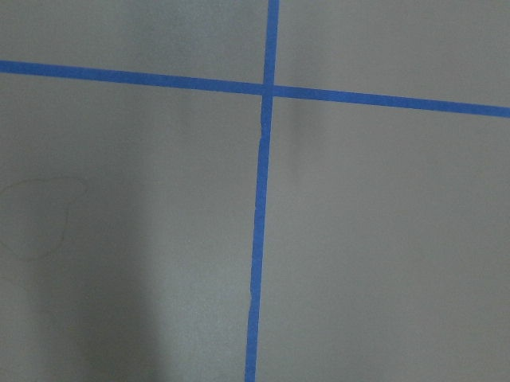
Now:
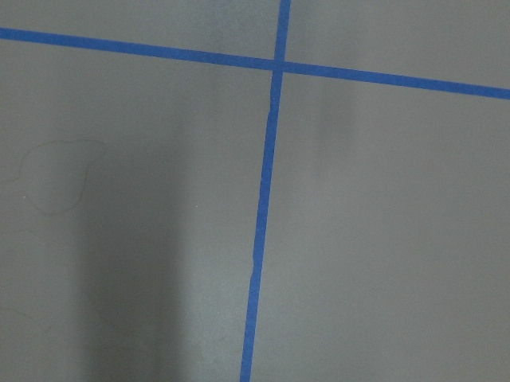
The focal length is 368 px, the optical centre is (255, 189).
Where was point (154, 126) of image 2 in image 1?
[139, 158]
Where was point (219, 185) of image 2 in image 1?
[211, 217]
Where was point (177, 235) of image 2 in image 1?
[169, 273]
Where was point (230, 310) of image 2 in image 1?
[229, 346]
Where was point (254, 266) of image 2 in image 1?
[252, 298]
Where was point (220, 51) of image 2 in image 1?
[206, 76]
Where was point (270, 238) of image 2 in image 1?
[267, 269]
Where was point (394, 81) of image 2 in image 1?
[385, 102]
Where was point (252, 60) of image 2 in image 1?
[240, 85]
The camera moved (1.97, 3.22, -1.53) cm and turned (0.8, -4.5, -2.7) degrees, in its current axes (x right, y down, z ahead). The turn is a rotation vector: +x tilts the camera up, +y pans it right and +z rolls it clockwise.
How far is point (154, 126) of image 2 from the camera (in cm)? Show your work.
In image 1: (139, 158)
Lens distortion: small
Corrected for the turn = (139, 158) rotated by (-0.8, 4.5, 2.7) degrees = (172, 159)
Disparity in y = 159 − 126 = 33 px
Pixels from centre = 159 − 189 = -30 px
Depth = (focal length × move down − pixels from centre × move ahead) ÷ disparity = (368 × 3.22 − (-30) × (-1.53)) ÷ 33 = (1184.96 − 45.9) ÷ 33 = 1139.06 ÷ 33 = 34.5 cm
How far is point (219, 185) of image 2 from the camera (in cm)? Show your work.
In image 1: (211, 217)
Lens distortion: small
Corrected for the turn = (211, 217) rotated by (-0.8, 4.5, 2.7) degrees = (239, 221)
Disparity in y = 221 − 185 = 36 px
Pixels from centre = 221 − 189 = 32 px
Depth = (focal length × move down − pixels from centre × move ahead) ÷ disparity = (368 × 3.22 − 32 × (-1.53)) ÷ 36 = (1184.96 − (-48.96)) ÷ 36 = 1233.92 ÷ 36 = 34.3 cm
